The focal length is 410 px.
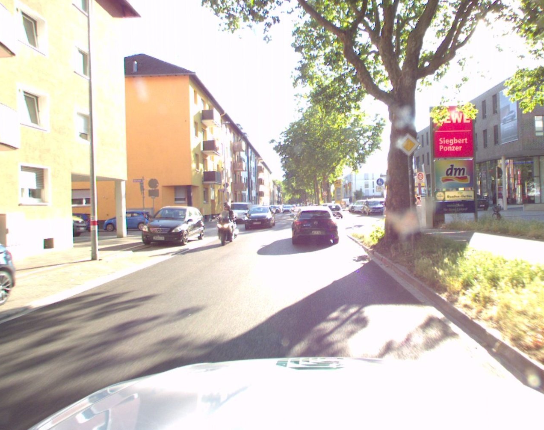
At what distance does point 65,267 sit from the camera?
11736 millimetres

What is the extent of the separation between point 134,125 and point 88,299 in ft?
98.3

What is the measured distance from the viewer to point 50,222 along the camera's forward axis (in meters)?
15.9

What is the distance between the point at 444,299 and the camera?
5923 millimetres

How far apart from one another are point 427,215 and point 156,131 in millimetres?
24034

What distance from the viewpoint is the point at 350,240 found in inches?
663

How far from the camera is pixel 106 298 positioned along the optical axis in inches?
305

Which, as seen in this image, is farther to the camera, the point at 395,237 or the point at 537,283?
the point at 395,237

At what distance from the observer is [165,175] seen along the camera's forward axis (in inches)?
1381

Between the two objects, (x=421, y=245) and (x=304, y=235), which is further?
(x=304, y=235)

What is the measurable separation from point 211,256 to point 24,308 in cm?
613

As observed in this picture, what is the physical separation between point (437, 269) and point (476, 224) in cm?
1103

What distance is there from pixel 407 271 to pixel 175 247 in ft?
35.0

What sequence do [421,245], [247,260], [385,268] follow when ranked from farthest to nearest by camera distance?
[247,260] > [421,245] > [385,268]

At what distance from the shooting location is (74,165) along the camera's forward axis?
1750 cm

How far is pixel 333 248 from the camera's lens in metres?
13.8

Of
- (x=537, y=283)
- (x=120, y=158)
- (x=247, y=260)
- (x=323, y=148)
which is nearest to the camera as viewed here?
(x=537, y=283)

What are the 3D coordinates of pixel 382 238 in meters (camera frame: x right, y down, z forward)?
(3.57, 0.72, 12.99)

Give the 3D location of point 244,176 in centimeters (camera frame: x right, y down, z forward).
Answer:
(-415, -635, 6794)

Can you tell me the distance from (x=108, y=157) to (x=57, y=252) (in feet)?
20.4

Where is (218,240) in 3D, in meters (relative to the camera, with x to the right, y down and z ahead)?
(-2.37, 1.15, 19.79)

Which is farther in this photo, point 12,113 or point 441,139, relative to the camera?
point 441,139

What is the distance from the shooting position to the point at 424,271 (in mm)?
7277
